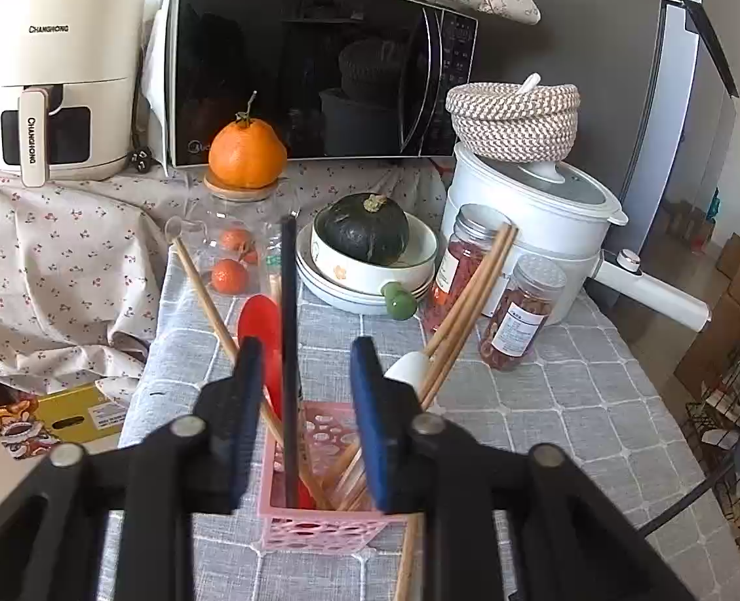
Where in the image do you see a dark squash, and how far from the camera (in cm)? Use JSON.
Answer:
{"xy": [370, 242], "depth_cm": 43.1}

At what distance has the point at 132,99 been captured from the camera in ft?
1.39

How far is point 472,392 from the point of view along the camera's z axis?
39.9cm

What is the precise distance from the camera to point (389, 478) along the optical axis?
0.08 meters

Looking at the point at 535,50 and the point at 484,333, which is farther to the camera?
the point at 535,50

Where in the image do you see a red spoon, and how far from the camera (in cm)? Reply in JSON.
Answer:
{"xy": [259, 325], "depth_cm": 19.1}

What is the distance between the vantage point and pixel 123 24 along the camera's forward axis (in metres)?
0.34

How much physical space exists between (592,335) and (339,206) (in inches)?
15.28

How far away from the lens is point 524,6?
0.46 m

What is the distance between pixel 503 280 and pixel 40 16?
0.63 meters

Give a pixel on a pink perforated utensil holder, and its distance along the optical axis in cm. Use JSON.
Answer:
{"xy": [324, 518], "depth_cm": 18.1}

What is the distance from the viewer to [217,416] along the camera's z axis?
0.08 metres

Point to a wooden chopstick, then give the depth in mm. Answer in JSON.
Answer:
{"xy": [402, 589], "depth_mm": 227}

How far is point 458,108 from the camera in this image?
413mm

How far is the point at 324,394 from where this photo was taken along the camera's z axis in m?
0.36

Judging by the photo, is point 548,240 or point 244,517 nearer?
point 244,517

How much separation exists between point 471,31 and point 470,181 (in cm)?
28.4

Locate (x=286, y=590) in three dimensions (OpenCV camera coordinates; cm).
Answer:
(-4.6, 19.8, 21.6)

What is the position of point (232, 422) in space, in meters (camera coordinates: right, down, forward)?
(-0.028, 0.027, 0.080)

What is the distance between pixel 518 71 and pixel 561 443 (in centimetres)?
64.5

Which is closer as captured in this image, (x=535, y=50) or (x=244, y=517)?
(x=244, y=517)

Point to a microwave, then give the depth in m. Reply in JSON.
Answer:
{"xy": [318, 65], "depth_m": 0.436}

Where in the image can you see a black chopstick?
[288, 354]
